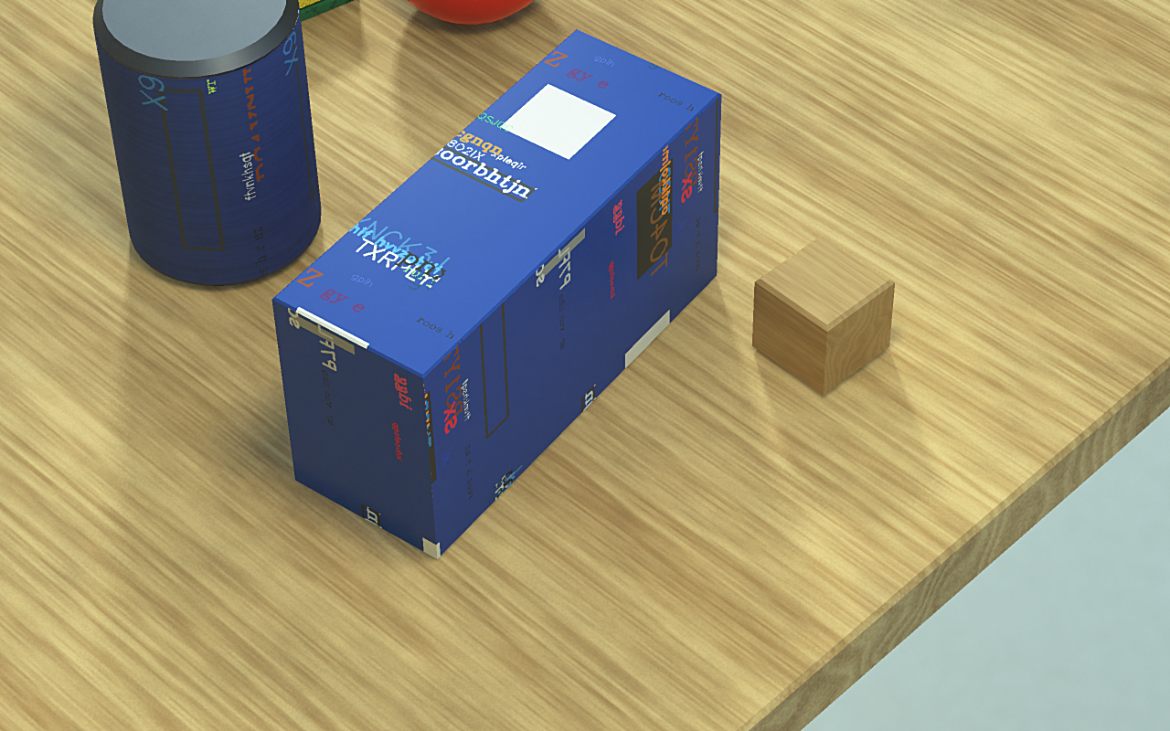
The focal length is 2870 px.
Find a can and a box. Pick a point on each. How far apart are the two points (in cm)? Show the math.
Can: pixel (211, 133), depth ~ 102.6 cm
Box: pixel (500, 290), depth ~ 95.0 cm
Offset across the image ~ 12.0 cm
Depth offset = 102.6 - 95.0 = 7.6 cm
Total distance = sqrt(offset across the image**2 + depth offset**2) = sqrt(12.0**2 + 7.6**2) = 14.2 cm
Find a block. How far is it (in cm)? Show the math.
Pixel: (823, 314)
Opposite edges: (766, 274), (878, 353)
Apparent size = sqrt((878 - 766)**2 + (353 - 274)**2) = 137 px
Real size ~ 5.3 cm
Depth = focal length * real size / apparent size = 2870 * 5.3 / 137 = 111.0 cm
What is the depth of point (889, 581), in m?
0.98
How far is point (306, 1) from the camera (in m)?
1.19
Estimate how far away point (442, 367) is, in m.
0.93
